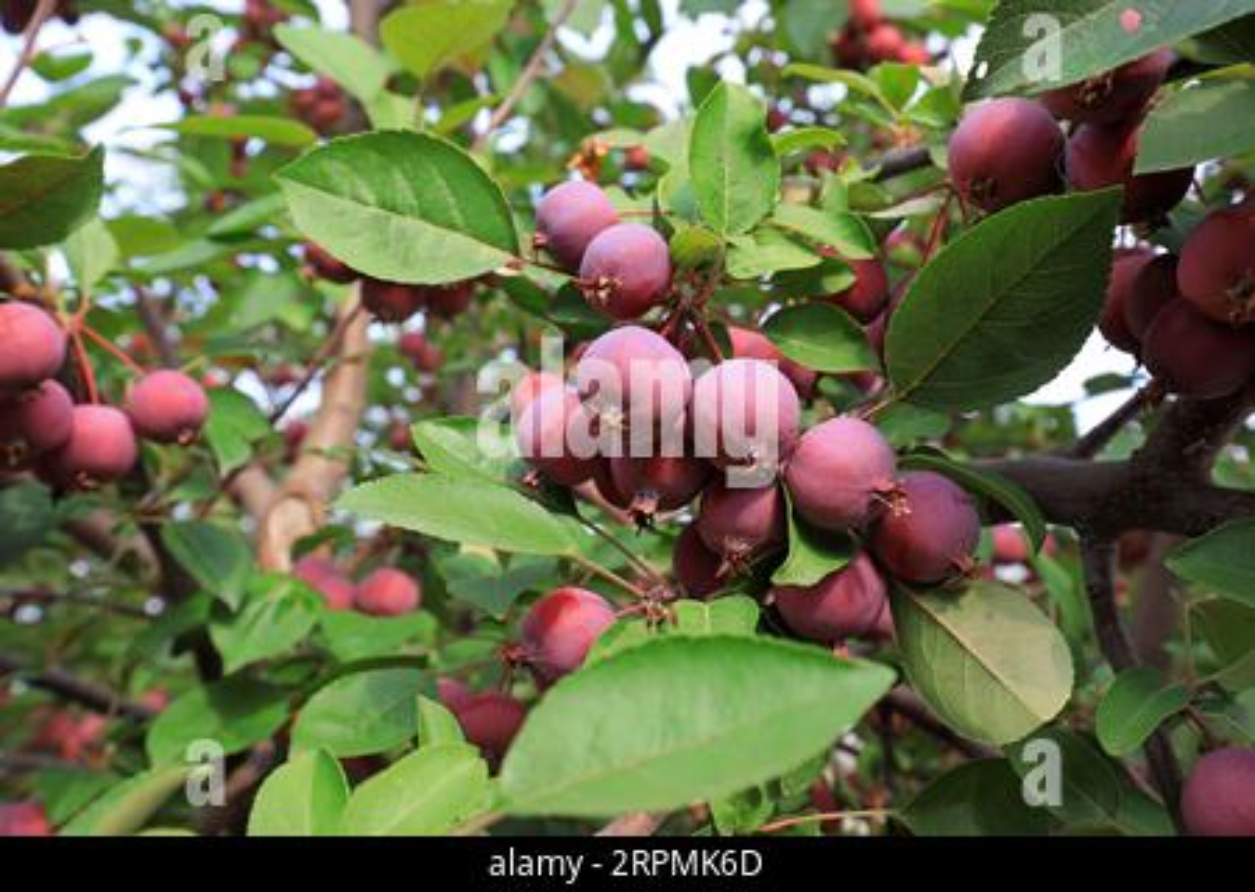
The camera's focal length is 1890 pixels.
Taking its longest dimension, the green leaf near (681, 723) measures about 7.5 centimeters.
Along the camera's viewing axis, the green leaf near (681, 723) is 35.8 centimeters out.
